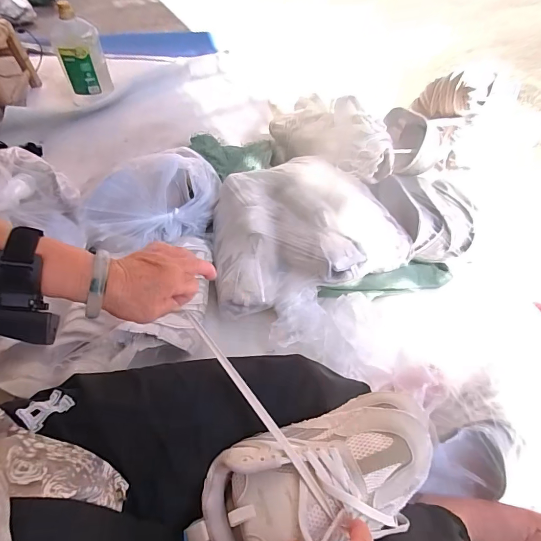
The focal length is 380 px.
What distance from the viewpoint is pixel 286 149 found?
123.7 cm

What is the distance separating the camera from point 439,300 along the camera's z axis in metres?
1.018

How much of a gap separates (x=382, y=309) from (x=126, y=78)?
154.2cm

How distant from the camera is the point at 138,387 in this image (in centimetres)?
38.1

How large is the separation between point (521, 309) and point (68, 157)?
4.895 ft

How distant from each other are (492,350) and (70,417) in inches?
36.66

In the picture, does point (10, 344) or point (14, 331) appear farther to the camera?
point (10, 344)

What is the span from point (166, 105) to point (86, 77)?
30.5 centimetres

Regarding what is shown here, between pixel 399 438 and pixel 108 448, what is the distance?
26.2 centimetres

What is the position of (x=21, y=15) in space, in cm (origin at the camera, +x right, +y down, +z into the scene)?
(-132.7, -134.9, 202.2)

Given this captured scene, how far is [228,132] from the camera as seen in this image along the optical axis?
147.3 centimetres

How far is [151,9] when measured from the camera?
2.357m

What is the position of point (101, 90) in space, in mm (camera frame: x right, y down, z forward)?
(-685, -724, 1538)

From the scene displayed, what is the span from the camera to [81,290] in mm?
330

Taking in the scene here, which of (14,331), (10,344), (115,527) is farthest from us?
(10,344)

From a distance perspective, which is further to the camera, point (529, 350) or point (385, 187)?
point (385, 187)

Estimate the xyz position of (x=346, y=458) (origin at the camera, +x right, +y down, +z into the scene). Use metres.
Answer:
(0.069, 0.172, 0.343)

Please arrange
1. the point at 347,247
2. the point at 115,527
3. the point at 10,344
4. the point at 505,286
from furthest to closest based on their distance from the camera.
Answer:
the point at 505,286 → the point at 347,247 → the point at 10,344 → the point at 115,527

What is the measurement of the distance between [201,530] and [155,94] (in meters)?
1.668

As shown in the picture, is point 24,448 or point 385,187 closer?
point 24,448

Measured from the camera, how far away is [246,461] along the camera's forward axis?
1.086 feet

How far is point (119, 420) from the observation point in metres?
0.342

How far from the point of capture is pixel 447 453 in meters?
0.640
